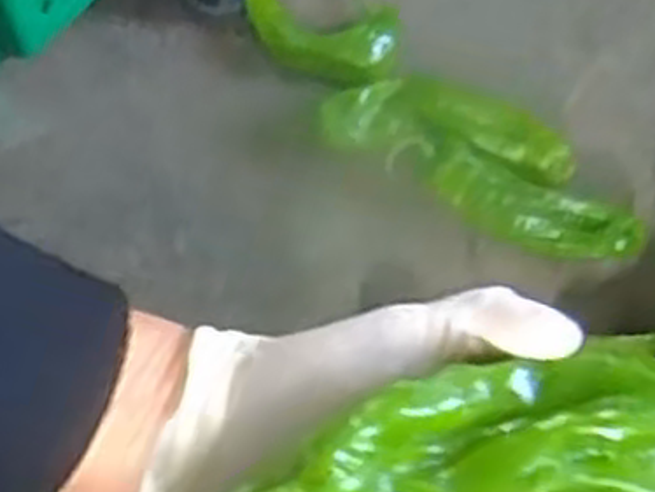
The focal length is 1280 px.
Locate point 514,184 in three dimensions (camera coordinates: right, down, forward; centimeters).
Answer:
(11.2, -3.7, 76.3)

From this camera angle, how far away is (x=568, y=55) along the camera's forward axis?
0.850 m

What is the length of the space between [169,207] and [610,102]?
0.981 feet

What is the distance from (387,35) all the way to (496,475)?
0.526 meters

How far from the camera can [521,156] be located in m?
0.789

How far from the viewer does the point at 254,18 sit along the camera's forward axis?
0.830m

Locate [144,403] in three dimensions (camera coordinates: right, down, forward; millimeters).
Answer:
(-53, 46, 374)

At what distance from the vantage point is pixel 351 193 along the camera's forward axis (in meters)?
0.803

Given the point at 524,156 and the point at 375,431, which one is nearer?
the point at 375,431

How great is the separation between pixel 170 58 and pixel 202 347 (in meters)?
0.485

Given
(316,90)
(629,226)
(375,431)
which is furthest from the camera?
(316,90)

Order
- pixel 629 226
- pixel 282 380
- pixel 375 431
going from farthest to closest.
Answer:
pixel 629 226 > pixel 282 380 > pixel 375 431

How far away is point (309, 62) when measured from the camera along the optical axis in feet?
2.729

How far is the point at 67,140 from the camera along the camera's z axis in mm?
834

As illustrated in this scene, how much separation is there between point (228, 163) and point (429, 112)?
13.3 centimetres

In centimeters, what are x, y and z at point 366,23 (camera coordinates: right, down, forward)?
(2.6, -14.4, 82.5)

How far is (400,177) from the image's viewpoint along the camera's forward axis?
0.793m

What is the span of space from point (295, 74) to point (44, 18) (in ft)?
0.653

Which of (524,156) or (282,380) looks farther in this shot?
(524,156)

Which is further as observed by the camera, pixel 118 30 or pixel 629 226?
pixel 118 30

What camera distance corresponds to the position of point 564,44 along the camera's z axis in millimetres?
851

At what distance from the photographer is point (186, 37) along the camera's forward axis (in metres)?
0.852

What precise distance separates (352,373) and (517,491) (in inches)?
2.44
